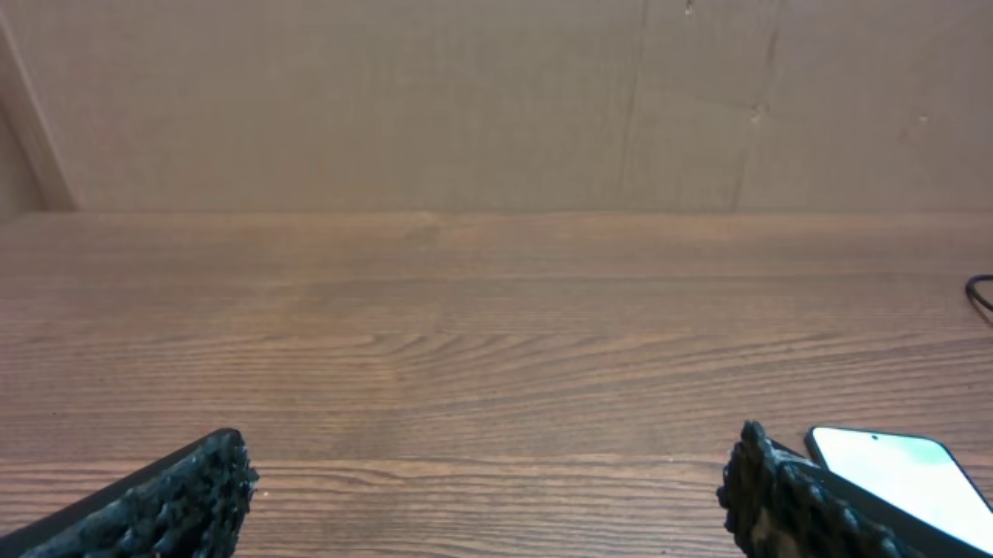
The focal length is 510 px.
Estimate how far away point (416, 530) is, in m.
0.259
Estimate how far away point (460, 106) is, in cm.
56.2
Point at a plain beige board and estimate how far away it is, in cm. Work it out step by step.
Pixel: (245, 106)
Edges: (39, 105), (629, 105)
Apparent size = 629 - 39 = 590 px
Real size ~ 66.2 cm
Distance from the camera = focal length * real size / apparent size = 510 * 66.2 / 590 = 57.2 cm
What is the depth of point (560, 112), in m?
0.565
